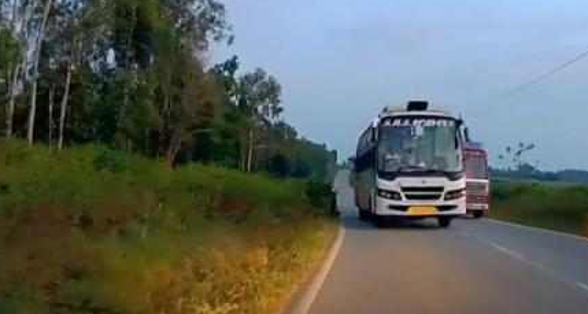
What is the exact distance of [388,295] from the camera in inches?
533

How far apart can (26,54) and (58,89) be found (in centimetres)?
347

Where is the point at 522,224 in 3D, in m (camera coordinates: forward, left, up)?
(40.36, -8.59, -2.52)

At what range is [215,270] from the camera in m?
13.8

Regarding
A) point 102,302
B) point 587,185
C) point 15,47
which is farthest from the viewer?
point 587,185

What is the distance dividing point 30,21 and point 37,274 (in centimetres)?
1512

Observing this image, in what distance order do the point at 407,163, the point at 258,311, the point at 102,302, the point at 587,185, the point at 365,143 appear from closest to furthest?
the point at 102,302, the point at 258,311, the point at 407,163, the point at 365,143, the point at 587,185

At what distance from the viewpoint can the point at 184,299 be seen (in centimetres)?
1113

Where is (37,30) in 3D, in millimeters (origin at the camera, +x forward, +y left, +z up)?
(24634, 5789, 2853)

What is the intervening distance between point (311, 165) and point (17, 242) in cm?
4766

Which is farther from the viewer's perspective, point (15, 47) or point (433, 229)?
point (433, 229)

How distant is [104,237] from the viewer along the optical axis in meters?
13.8

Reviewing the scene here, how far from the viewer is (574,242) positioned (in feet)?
89.2

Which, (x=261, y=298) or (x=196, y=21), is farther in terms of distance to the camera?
(x=196, y=21)

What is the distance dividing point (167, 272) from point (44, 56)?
15415mm

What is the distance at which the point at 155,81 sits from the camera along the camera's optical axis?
23.3 meters

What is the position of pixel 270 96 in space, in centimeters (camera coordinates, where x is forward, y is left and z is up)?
(4140, 89, 231)

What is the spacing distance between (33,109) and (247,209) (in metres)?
5.32

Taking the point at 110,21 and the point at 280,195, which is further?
the point at 280,195

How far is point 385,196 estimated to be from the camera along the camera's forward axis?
30750mm

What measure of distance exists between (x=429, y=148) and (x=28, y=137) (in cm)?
1207

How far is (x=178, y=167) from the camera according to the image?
893 inches

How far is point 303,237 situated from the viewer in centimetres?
2383
